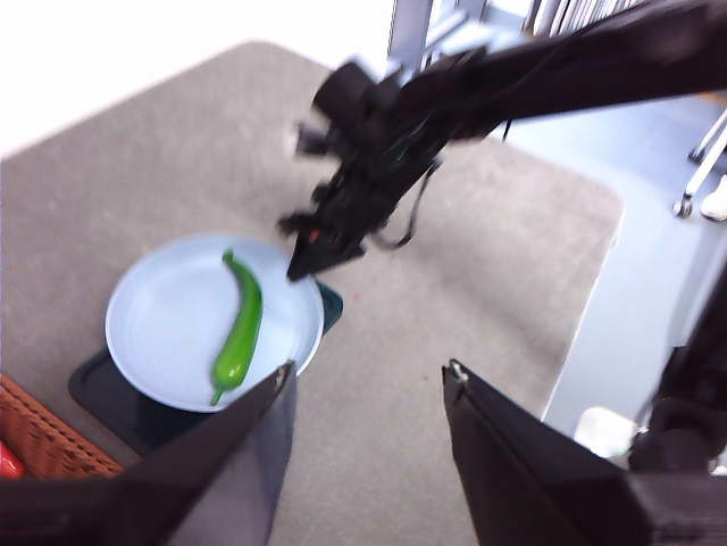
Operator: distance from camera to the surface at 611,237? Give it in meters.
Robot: 0.789 meters
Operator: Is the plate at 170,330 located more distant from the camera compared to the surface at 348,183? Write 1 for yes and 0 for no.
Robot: 1
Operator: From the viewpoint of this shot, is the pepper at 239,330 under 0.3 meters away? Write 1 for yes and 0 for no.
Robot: 0
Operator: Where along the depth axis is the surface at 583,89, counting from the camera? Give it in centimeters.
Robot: 37.7 centimeters
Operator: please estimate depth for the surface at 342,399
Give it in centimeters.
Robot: 54.5 centimeters
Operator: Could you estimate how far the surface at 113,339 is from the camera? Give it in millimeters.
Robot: 526 millimeters
